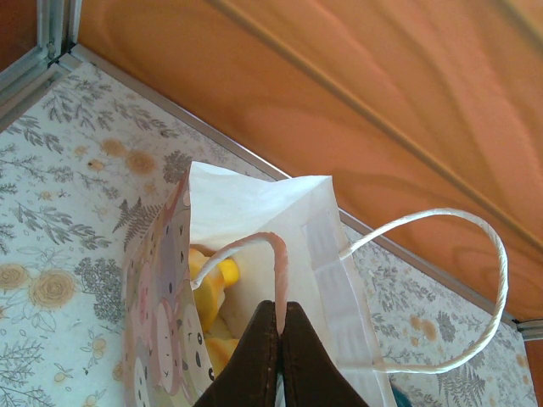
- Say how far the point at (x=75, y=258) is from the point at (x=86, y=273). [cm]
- I'd say 2.2cm.
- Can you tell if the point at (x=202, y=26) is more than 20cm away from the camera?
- Yes.
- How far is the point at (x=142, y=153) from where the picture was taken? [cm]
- It's 47.5cm away.
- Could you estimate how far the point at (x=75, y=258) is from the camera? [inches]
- 14.7in from the camera.
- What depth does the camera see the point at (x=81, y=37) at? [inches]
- Depth: 20.2in.
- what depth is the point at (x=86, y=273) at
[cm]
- Depth: 37.3cm.
